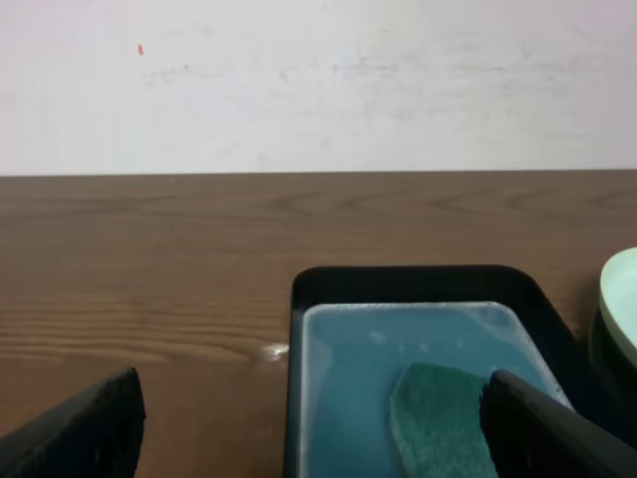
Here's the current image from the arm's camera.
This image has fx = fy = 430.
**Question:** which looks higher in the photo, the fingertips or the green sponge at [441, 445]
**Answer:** The fingertips.

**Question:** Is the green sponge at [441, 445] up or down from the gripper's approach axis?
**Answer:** Down.

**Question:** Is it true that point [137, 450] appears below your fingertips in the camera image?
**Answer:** Yes.

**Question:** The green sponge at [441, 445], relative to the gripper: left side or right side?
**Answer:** Right.

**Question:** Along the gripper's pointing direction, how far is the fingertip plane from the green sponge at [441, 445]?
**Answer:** 8.7 centimetres.

